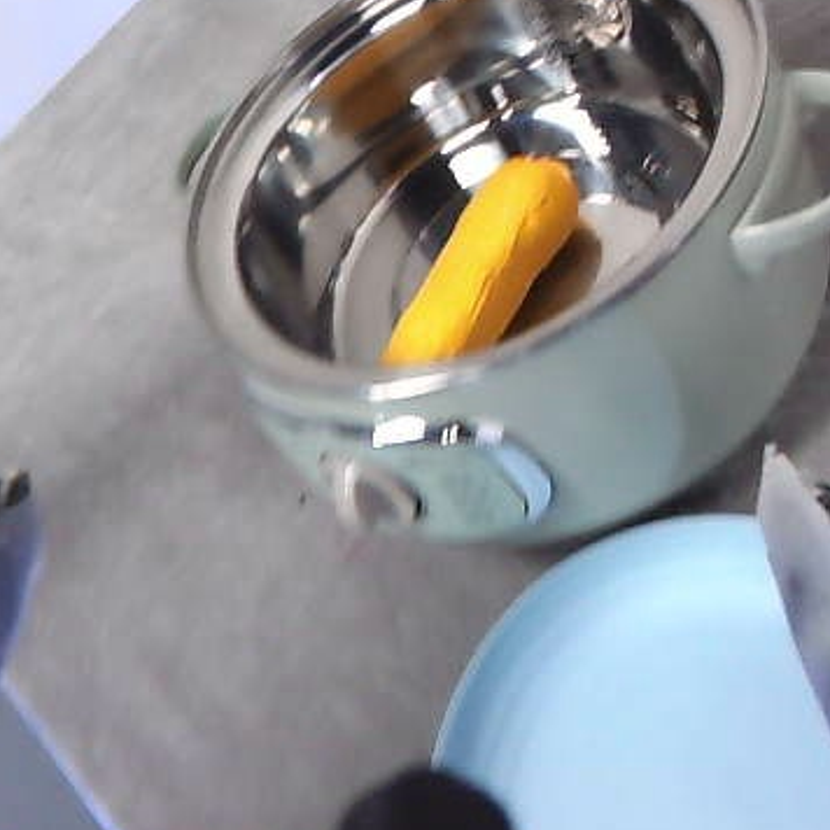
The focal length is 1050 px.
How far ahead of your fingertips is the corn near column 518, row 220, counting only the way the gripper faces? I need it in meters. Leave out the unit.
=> 0.297
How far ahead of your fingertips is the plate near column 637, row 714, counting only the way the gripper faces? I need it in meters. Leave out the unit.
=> 0.177
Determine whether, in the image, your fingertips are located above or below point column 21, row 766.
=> Above.
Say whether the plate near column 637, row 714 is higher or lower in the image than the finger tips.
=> Lower.
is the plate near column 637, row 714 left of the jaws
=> No.
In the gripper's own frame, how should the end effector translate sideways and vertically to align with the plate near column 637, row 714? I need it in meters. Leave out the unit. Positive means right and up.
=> [0.080, -0.198]
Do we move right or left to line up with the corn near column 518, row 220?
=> right
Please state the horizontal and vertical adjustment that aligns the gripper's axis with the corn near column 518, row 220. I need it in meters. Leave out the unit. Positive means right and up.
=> [0.045, -0.054]
